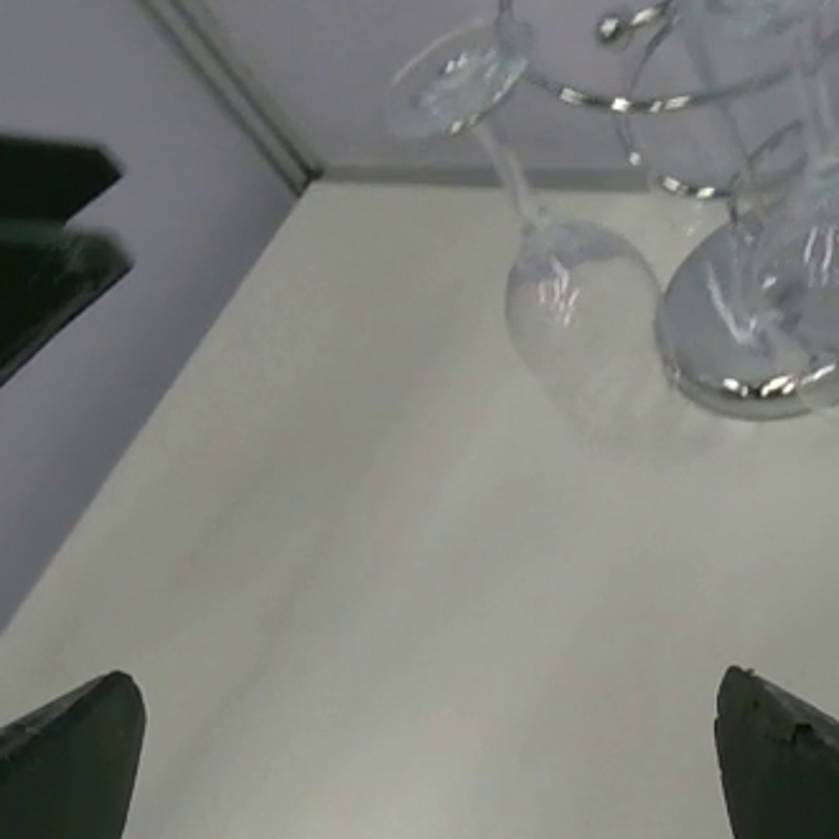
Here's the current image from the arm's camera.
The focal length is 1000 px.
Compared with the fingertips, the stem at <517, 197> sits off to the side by three centimetres right.
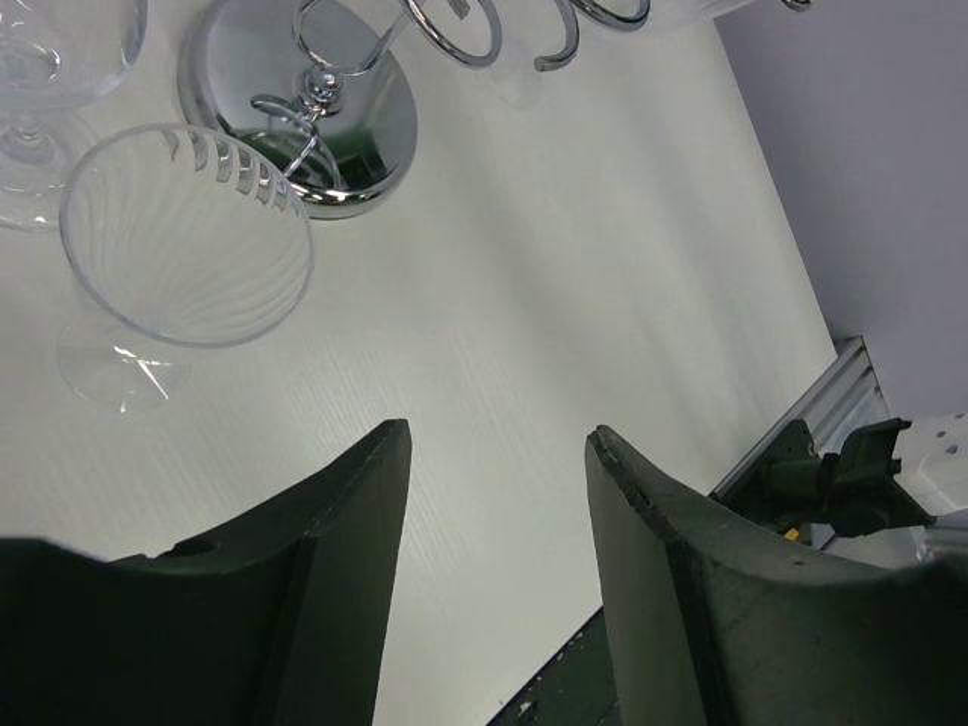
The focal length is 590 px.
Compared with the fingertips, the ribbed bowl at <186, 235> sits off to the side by seventeen centimetres left.
